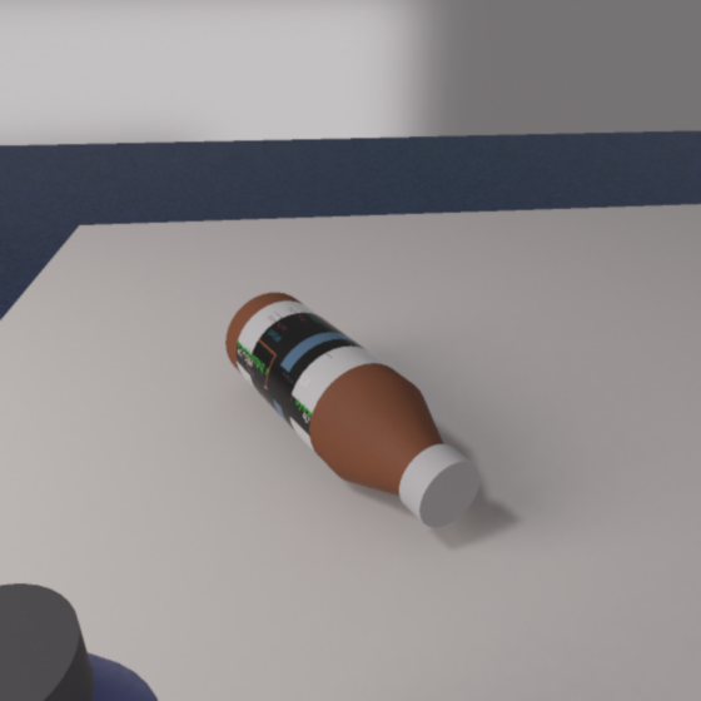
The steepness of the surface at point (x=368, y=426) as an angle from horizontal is 46 degrees.
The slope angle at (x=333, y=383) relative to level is 33 degrees.
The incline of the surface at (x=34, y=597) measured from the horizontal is 0 degrees.
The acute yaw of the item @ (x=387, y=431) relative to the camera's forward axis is 32 degrees.
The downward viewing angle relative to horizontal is 28 degrees.
